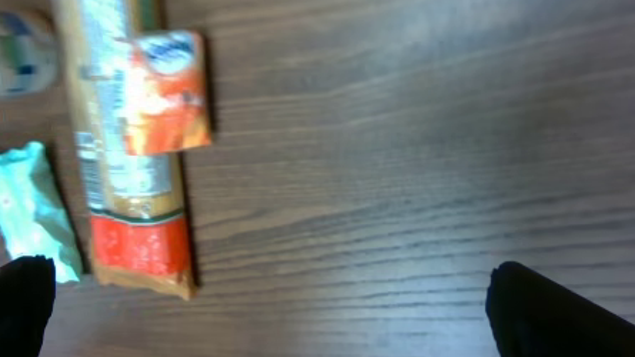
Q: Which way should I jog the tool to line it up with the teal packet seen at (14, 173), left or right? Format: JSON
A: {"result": "left"}
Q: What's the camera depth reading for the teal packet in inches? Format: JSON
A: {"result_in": 14.7}
